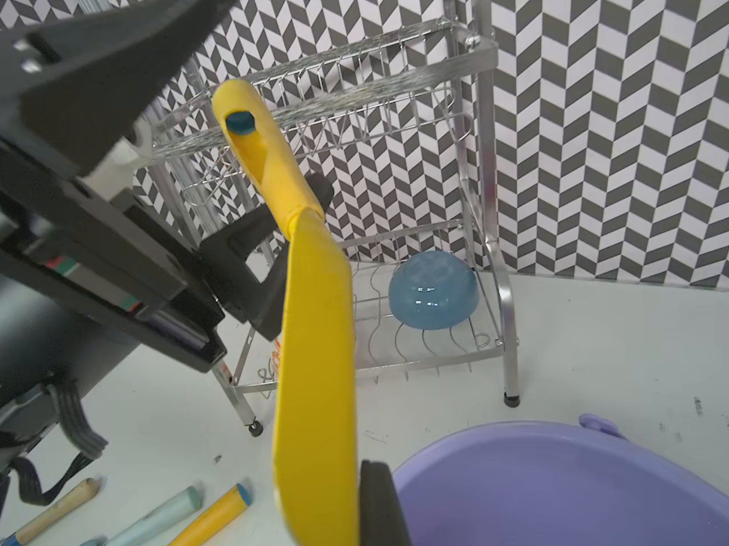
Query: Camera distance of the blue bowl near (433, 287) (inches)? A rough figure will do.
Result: 18 in
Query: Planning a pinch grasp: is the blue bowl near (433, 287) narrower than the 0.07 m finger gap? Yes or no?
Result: no
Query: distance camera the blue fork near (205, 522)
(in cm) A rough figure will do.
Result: 38 cm
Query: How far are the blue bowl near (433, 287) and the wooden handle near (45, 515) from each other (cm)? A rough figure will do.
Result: 52 cm
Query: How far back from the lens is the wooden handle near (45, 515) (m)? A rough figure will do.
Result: 0.44 m
